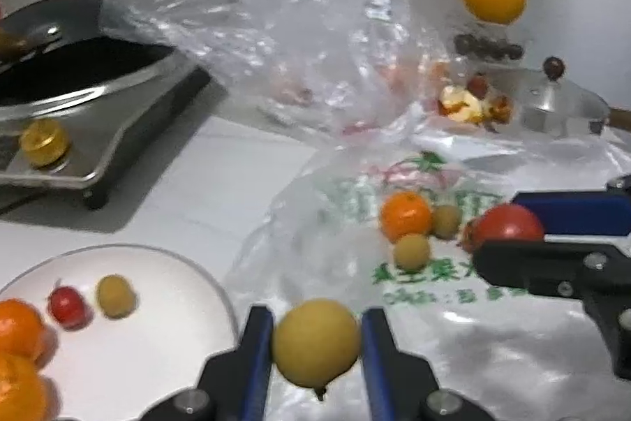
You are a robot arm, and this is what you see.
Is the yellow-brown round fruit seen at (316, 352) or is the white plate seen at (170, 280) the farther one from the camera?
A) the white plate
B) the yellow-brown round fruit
A
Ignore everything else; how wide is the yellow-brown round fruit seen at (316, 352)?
2.6 cm
